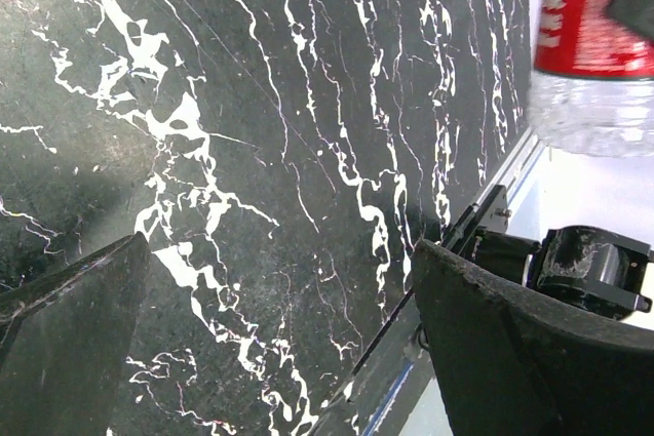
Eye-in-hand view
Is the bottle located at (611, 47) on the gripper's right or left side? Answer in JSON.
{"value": "right"}
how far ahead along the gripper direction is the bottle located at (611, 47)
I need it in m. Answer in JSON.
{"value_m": 0.077}
